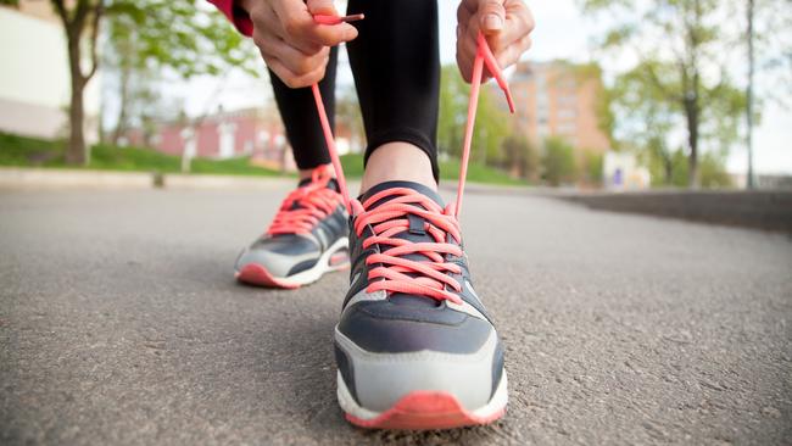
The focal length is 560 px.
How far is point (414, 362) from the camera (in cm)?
31.9
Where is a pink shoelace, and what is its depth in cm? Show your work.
Position in the image: (418, 206)
Edges: (399, 291), (479, 33)
Size in the image = sqrt((479 - 399)^2 + (291 - 33)^2) = 270 px
Actual size ≈ 19.4 cm
Distance = focal length * actual size / size in the image = 560 * 19.4 / 270 = 40.2 cm
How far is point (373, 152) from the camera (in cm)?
46.5
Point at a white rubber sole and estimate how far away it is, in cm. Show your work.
Position in the image: (423, 417)
Edges: (345, 412), (505, 410)
Size in the image = sqrt((505 - 345)^2 + (412 - 410)^2) = 160 px
Actual size ≈ 8.8 cm
Distance = focal length * actual size / size in the image = 560 * 8.8 / 160 = 30.8 cm
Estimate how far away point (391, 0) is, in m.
0.460
